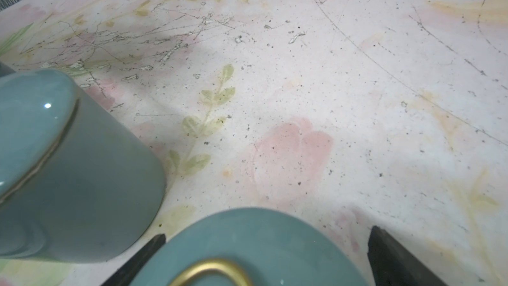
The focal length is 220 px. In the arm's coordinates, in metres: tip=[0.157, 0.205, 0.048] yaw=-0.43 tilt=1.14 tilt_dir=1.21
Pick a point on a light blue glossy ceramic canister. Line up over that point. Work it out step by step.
Light blue glossy ceramic canister: at (64, 180)
Going straight down, the gripper lands at: (278, 258)
Offset right in the picture ≈ -0.085 m
Offset up in the picture ≈ 0.018 m
Picture right, in the arm's axes = (cos(yaw), sin(yaw)) = (cos(-0.43), sin(-0.43)) = (0.909, -0.417)
Picture up, in the arm's axes = (-sin(yaw), cos(yaw)) = (0.417, 0.909)
Move = offset right × picture right + offset up × picture up = -0.085 × (0.909, -0.417) + 0.018 × (0.417, 0.909) = (-0.070, 0.052) m
Goal = tip + move = (0.157, 0.205) + (-0.070, 0.052) = (0.087, 0.257) m
Distance to move = √((-0.070)² + 0.052²) = 0.087 m
Lined up before the move (within 0.02 m)? 0.087 ≥ 0.02, so no
